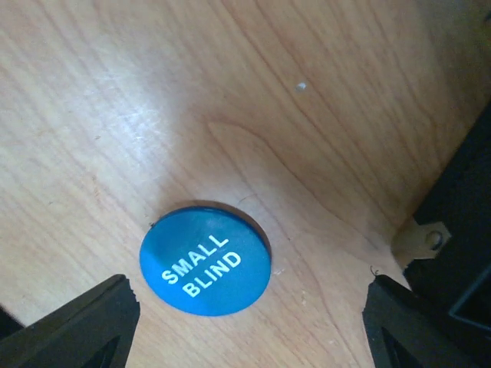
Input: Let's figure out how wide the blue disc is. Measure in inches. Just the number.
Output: 1.9
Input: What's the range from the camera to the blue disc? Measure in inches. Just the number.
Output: 4.3
